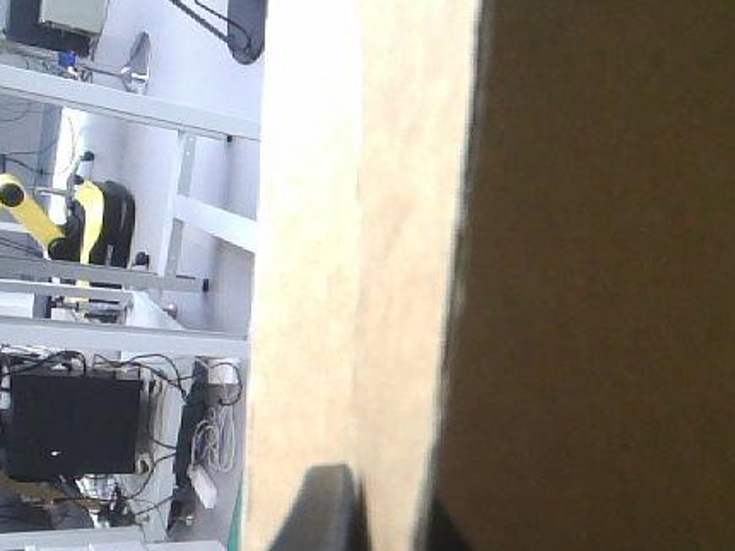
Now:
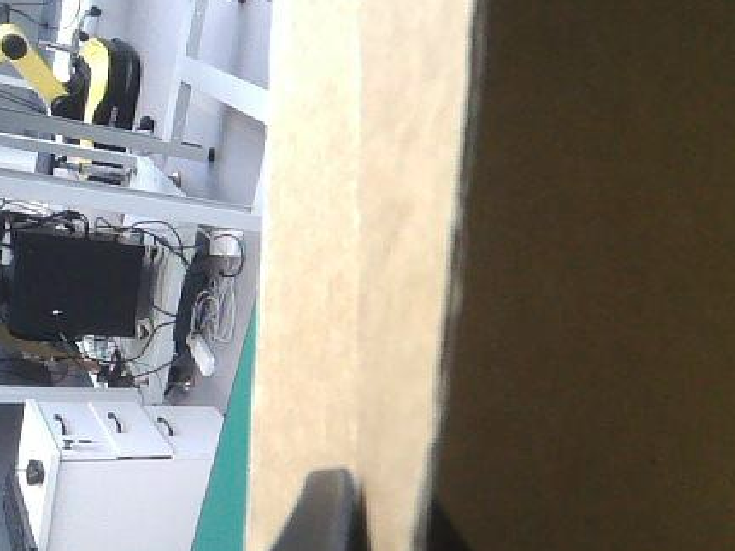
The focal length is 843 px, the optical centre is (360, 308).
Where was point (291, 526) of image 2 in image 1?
on the gripper
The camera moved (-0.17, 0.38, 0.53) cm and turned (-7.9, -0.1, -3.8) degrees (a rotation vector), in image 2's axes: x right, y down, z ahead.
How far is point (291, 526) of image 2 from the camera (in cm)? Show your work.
Match in image 1: it moves with the camera, so can't triangulate
Depth by eye ≈ 9.8 cm
